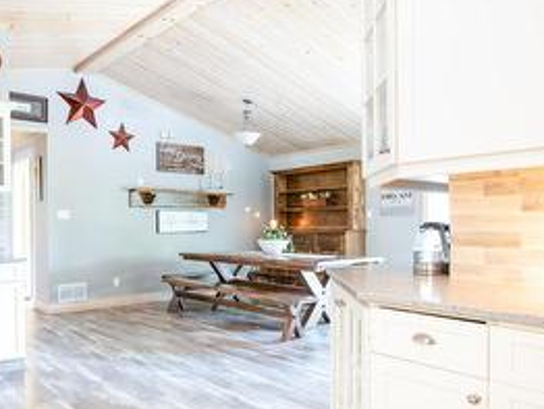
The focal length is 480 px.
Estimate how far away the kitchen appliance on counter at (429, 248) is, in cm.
233.6
